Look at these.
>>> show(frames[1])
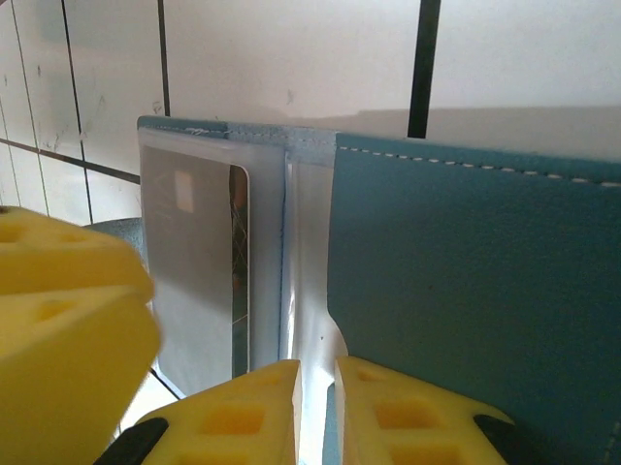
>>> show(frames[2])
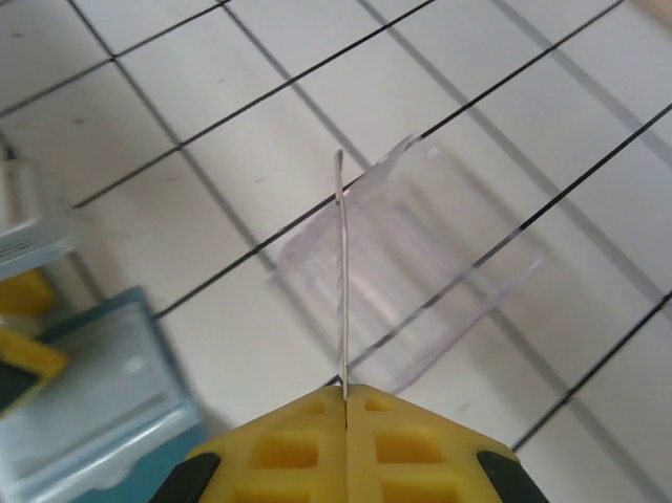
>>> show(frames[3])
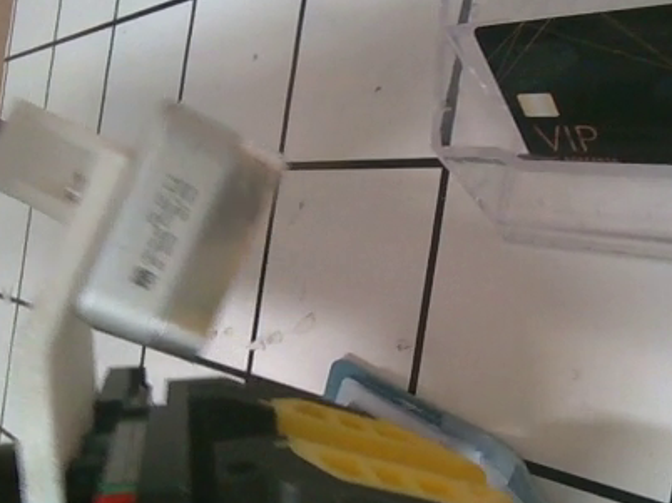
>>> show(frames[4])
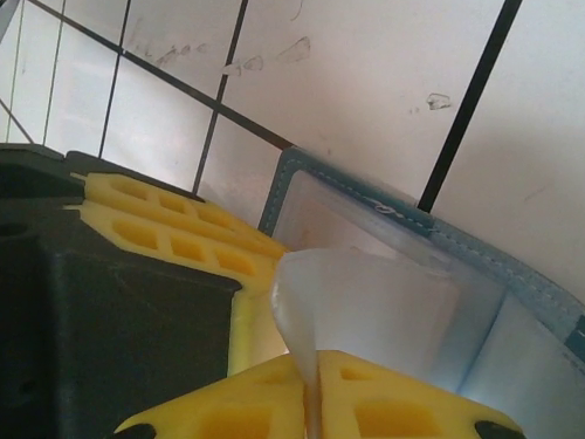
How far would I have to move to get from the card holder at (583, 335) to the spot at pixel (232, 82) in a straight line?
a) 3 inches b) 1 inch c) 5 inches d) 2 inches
c
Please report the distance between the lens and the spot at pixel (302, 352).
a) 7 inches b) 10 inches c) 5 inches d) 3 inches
d
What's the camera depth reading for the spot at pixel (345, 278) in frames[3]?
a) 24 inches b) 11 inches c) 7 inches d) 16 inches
b
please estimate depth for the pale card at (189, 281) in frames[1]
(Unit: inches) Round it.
4 inches
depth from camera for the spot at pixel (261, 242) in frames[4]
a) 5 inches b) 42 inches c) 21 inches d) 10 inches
a
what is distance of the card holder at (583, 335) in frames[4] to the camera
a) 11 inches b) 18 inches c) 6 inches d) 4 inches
d
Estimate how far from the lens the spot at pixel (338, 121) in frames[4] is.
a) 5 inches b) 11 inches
a
